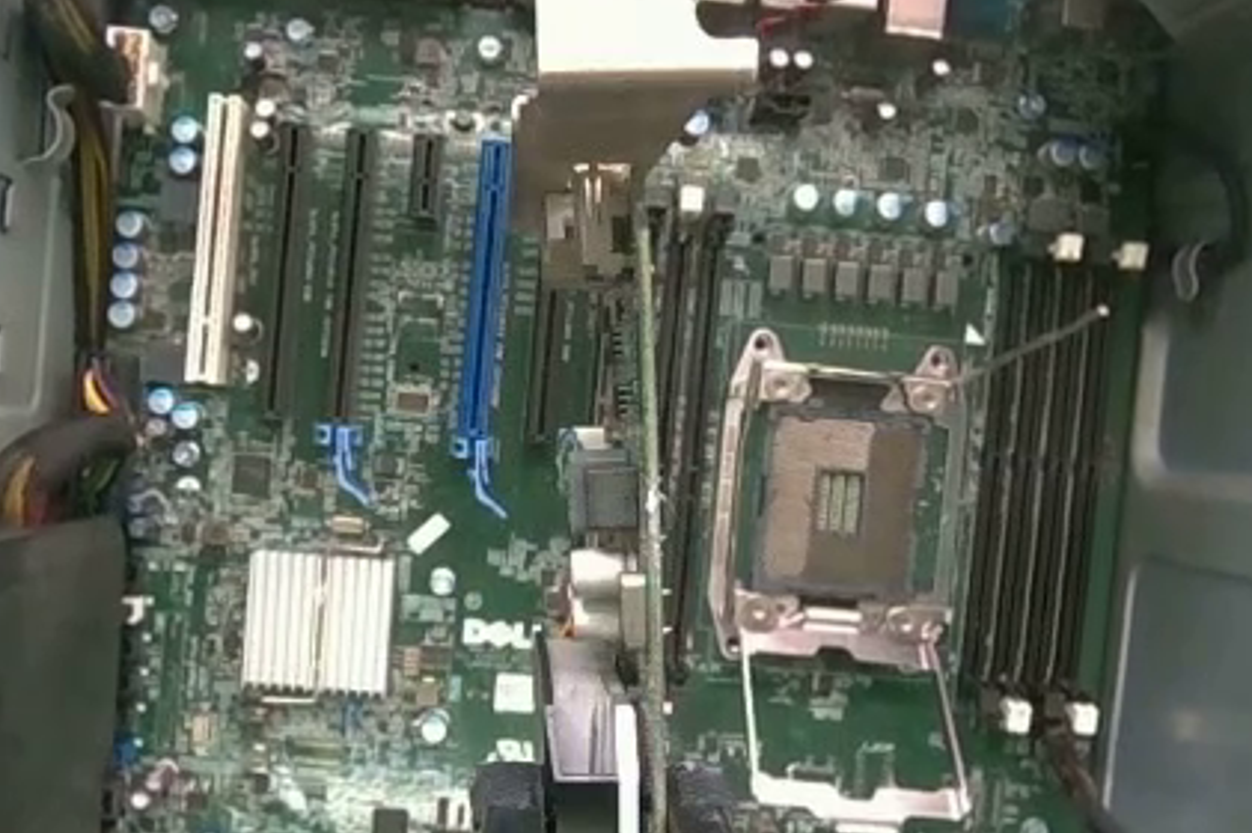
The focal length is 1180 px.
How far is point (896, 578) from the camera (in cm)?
36.6
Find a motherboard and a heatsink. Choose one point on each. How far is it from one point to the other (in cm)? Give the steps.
Motherboard: at (893, 248), depth ~ 36.4 cm
Heatsink: at (319, 608), depth ~ 35.8 cm
Gap in the image plane ~ 20.9 cm
Depth gap = 36.4 - 35.8 = 0.6 cm
Distance = sqrt(gap in the image plane**2 + depth gap**2) = sqrt(20.9**2 + 0.6**2) = 20.9 cm
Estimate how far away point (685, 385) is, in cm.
36.2
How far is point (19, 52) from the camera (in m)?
0.300
